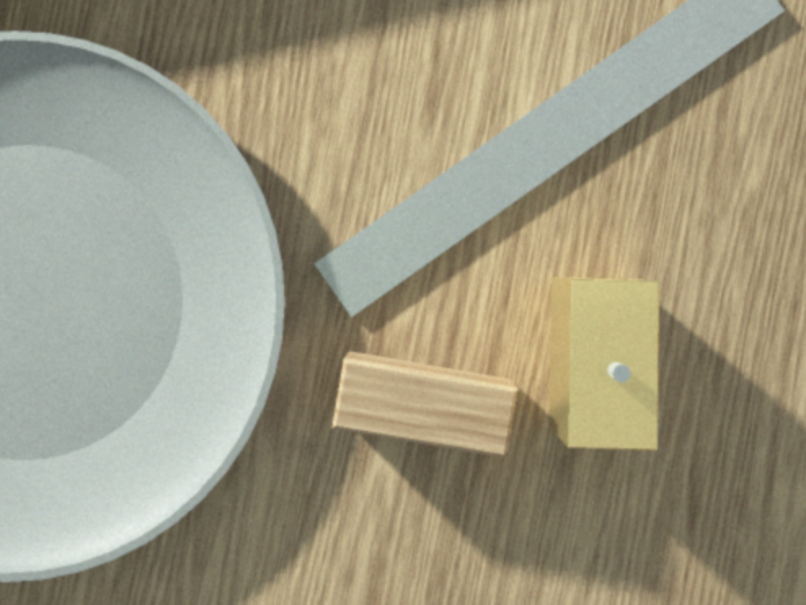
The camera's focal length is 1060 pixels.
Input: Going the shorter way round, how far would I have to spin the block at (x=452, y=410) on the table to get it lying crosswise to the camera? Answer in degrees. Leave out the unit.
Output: 10
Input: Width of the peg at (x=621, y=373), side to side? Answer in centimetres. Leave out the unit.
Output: 0.6
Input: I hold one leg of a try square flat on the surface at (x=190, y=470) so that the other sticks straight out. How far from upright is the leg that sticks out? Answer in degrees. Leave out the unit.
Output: 27
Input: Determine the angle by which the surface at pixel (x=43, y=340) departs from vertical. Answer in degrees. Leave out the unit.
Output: 90
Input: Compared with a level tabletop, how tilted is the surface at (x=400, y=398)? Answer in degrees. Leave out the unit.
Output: 0
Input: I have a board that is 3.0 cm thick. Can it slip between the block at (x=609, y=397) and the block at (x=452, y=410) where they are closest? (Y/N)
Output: N.
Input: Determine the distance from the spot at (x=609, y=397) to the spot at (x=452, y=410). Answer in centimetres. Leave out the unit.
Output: 5.9
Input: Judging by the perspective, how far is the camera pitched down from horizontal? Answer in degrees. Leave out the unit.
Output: 88
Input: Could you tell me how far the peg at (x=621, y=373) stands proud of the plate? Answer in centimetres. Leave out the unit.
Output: 1.0
